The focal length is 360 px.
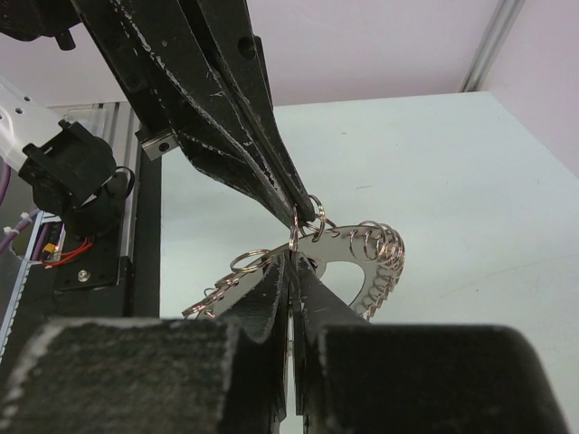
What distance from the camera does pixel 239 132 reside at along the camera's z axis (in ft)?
0.506

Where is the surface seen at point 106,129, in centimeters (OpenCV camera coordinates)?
(-33.1, -15.8, 62.0)

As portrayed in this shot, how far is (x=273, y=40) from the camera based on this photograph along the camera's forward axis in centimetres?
65.6

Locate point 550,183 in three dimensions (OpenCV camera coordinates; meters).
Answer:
(0.448, -0.063, 0.611)

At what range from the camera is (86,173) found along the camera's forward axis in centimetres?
38.9

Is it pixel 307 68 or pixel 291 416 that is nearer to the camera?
pixel 291 416

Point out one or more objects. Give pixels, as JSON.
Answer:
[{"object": "keyring", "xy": [348, 242]}]

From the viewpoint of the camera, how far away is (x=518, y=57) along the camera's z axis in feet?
2.328

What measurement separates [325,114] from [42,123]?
0.467 meters

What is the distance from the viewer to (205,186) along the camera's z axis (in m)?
0.549

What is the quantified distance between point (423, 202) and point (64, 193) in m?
0.488

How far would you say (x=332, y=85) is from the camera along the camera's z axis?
29.72 inches

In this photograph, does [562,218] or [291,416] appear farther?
[562,218]

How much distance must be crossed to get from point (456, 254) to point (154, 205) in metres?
0.442

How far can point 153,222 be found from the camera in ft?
1.638

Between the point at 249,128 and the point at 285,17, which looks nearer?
the point at 249,128

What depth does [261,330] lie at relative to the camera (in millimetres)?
71

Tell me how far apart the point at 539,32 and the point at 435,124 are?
9.82 inches
